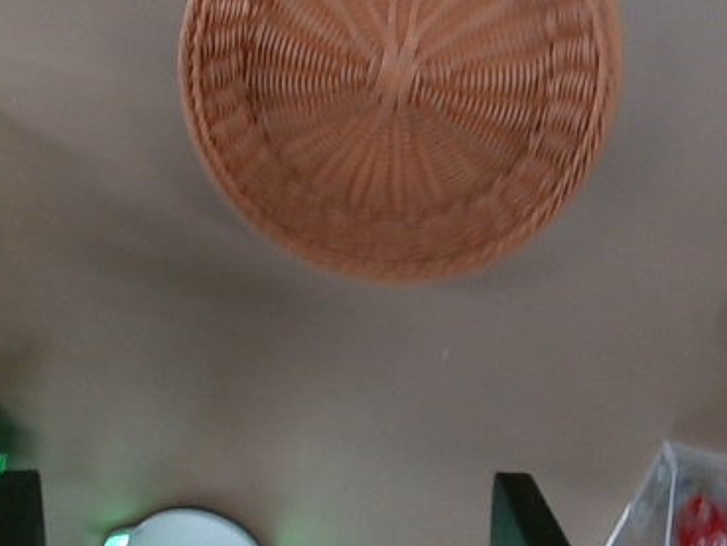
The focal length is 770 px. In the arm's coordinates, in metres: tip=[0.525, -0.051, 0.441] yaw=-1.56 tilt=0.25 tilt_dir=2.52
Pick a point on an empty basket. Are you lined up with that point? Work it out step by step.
Empty basket: pixel (400, 81)
Spot straight below the gripper: (395, 102)
Offset right in the image ≈ 0.004 m
Offset up in the image ≈ 0.015 m
Image right, in the arm's axes = (cos(yaw), sin(yaw)) = (cos(-1.56), sin(-1.56)) = (0.011, -1.000)
Image up, in the arm's axes = (-sin(yaw), cos(yaw)) = (1.000, 0.011)
Move = offset right · image right + offset up · image up = 0.004 · (0.011, -1.000) + 0.015 · (1.000, 0.011) = (0.015, -0.004) m
Goal = tip + move = (0.525, -0.051) + (0.015, -0.004) = (0.540, -0.055) m
Distance to move = √(0.015² + (-0.004)²) = 0.016 m
Lined up (within 0.02 m)? 0.016 < 0.02, so yes
